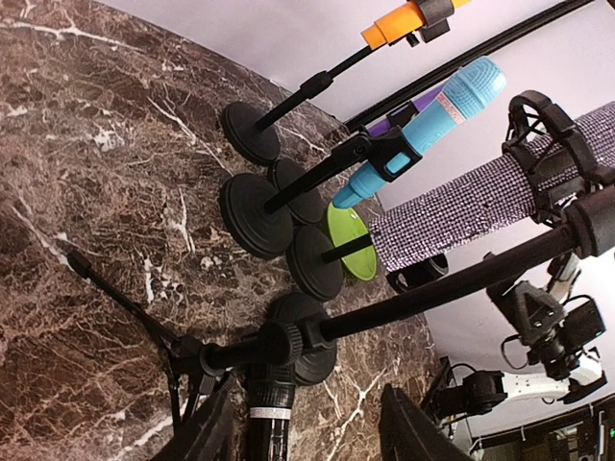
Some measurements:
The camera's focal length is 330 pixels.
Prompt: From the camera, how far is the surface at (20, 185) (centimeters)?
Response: About 18.8 cm.

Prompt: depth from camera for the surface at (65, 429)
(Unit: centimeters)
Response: About 15.0 cm.

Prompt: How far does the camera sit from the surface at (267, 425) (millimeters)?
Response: About 248 mm.

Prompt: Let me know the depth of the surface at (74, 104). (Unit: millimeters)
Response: About 251 mm.

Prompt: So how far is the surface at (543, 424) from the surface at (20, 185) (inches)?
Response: About 43.8 in.

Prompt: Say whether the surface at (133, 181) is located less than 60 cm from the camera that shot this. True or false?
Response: True.

